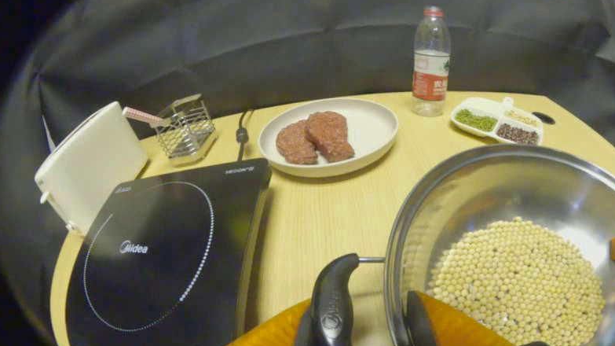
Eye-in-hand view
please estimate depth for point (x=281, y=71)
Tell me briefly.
Looking through the camera, point (x=281, y=71) is about 0.497 m away.
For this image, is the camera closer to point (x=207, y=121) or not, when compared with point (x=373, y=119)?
no
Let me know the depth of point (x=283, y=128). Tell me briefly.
In this image, the depth of point (x=283, y=128) is roughly 0.406 m.
